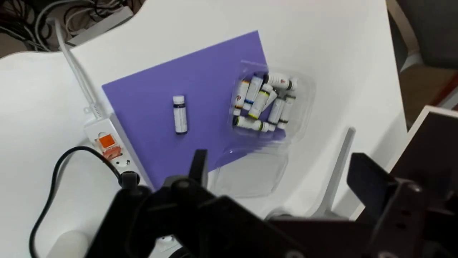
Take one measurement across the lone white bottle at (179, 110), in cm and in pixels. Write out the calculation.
Actual size ≈ 7.8 cm
Opposite edges: (178, 95), (182, 134)
Apparent size = √((182 − 178)² + (134 − 95)²) = 39 px
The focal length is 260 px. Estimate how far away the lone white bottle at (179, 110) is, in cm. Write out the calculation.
Depth = focal length × actual size ÷ apparent size = 260 × 7.8 ÷ 39 = 52.0 cm
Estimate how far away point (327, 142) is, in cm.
69.1
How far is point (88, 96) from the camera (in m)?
0.46
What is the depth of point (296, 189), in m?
0.70
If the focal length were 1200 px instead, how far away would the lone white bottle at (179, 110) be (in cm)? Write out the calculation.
Depth = focal length × actual size ÷ apparent size = 1200 × 7.8 ÷ 39 = 240.0 cm
